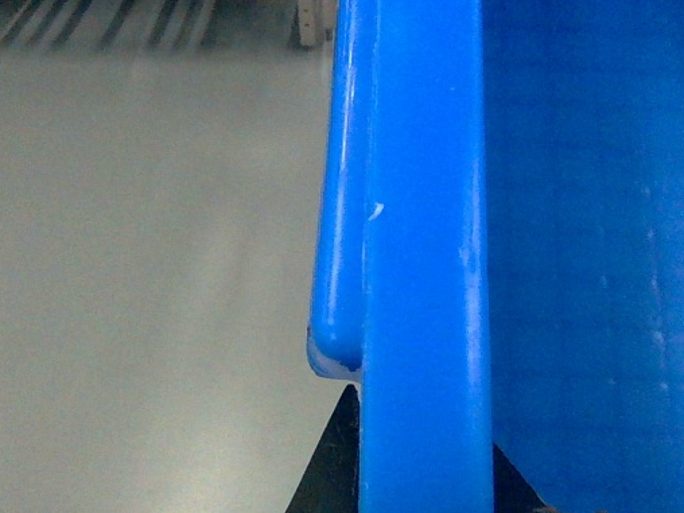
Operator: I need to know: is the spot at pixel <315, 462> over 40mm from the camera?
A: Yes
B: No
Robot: A: Yes
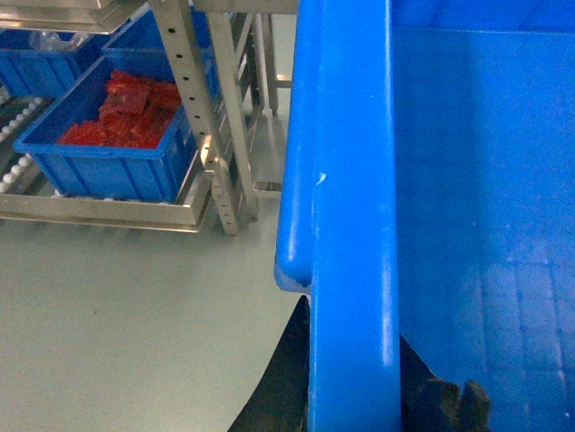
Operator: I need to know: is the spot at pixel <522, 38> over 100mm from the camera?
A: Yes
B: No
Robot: A: Yes
